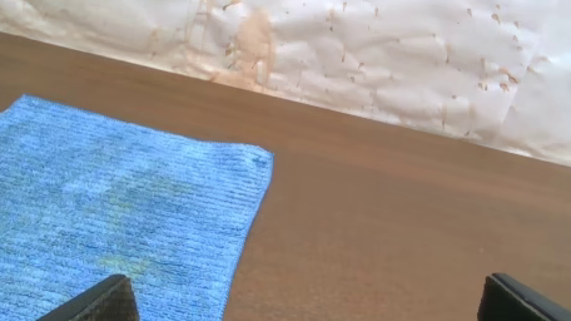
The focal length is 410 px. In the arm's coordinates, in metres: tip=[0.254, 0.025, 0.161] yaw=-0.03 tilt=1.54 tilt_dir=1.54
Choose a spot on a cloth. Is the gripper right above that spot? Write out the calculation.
Cloth: pixel (55, 223)
Going straight down, the gripper lands: below the picture
Gap right in the picture ~ -0.168 m
Gap up in the picture ~ 0.167 m
Picture right, in the arm's axes = (cos(yaw), sin(yaw)) = (cos(-0.03), sin(-0.03)) = (1.000, -0.030)
Picture up, in the arm's axes = (-sin(yaw), cos(yaw)) = (0.030, 1.000)
Move = gap right * picture right + gap up * picture up = -0.168 * (1.000, -0.030) + 0.167 * (0.030, 1.000) = (-0.163, 0.172) m
Goal = tip + move = (0.254, 0.025) + (-0.163, 0.172) = (0.091, 0.197) m
Distance to move = sqrt((-0.163)**2 + 0.172**2) = 0.237 m
Lined up (within 0.02 m)? 0.237 >= 0.02, so no
